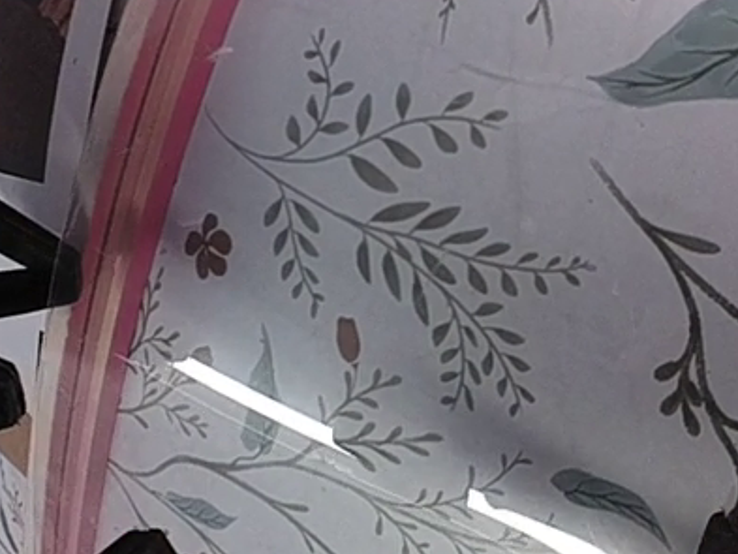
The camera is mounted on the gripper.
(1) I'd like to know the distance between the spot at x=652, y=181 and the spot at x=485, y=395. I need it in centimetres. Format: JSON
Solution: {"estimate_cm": 5.0}
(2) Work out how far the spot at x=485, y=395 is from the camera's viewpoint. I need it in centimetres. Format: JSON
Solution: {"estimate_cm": 11.8}
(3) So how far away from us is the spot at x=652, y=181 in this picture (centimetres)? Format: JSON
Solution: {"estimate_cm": 9.8}
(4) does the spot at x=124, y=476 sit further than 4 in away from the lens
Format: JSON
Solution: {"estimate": true}
